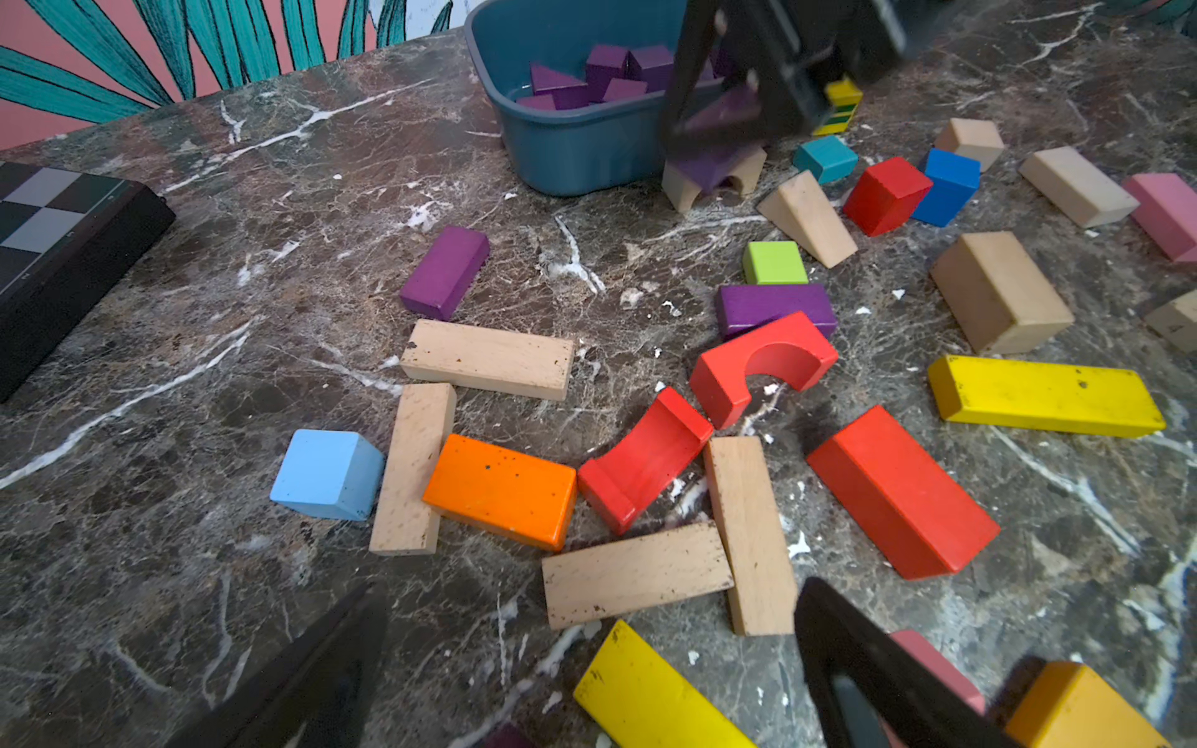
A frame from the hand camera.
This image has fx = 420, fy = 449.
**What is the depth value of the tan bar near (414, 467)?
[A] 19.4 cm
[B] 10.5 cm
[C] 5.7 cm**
[A]

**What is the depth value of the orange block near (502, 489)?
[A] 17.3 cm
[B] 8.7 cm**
[A]

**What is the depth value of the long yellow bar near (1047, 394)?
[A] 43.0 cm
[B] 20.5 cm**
[B]

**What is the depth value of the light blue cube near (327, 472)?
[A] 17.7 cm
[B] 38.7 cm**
[A]

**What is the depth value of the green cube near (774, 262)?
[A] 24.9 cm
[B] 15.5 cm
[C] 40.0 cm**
[A]

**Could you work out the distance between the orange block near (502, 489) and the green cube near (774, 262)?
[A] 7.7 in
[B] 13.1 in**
[A]

